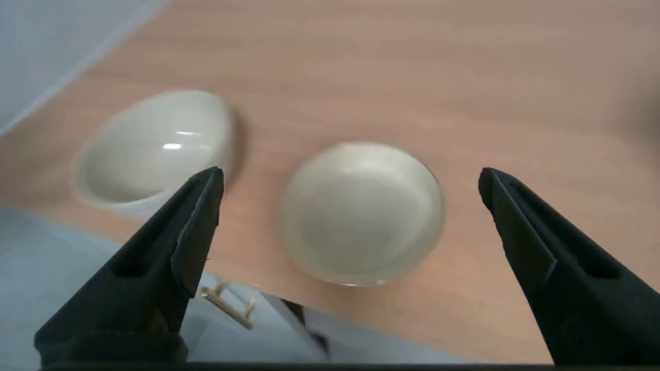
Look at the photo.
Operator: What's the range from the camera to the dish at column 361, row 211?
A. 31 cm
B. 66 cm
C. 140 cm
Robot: A
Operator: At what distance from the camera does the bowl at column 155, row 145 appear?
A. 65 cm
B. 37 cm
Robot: B
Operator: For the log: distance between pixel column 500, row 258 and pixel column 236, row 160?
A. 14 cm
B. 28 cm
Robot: B
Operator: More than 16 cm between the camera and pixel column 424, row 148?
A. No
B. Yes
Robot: B
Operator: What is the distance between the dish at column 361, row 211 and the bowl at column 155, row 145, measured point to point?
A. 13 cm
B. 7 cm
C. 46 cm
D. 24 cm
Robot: D
